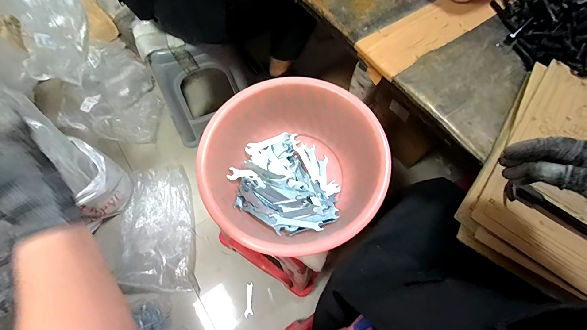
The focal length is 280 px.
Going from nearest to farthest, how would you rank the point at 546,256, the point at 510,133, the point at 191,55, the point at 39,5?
1. the point at 546,256
2. the point at 510,133
3. the point at 191,55
4. the point at 39,5

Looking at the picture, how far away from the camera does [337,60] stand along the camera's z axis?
4.083 ft

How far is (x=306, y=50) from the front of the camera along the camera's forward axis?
1.277 metres

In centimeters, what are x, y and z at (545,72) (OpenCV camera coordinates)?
(46.2, -17.0, 50.8)

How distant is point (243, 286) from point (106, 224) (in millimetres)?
607

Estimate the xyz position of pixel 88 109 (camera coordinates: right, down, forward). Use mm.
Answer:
(-968, -263, 1307)

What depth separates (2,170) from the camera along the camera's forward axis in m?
0.231

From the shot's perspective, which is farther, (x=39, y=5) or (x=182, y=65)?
(x=39, y=5)

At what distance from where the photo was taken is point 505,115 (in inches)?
19.43

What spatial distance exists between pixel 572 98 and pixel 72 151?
1.268m

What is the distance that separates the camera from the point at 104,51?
149.5 cm

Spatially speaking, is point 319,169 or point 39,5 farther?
point 39,5

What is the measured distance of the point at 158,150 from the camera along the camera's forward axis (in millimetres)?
1303

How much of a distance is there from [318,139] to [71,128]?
1246mm

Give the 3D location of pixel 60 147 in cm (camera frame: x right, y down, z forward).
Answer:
(-70.1, -5.1, 83.3)

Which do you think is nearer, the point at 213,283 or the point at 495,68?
the point at 495,68

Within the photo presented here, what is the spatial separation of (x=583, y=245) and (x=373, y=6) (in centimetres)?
55.9

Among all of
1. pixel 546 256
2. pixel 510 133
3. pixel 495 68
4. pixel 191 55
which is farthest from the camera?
pixel 191 55

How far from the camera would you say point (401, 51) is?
1.851 ft

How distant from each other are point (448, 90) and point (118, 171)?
46.52 inches

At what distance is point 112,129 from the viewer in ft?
4.252

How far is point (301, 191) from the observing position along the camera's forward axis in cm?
62.0
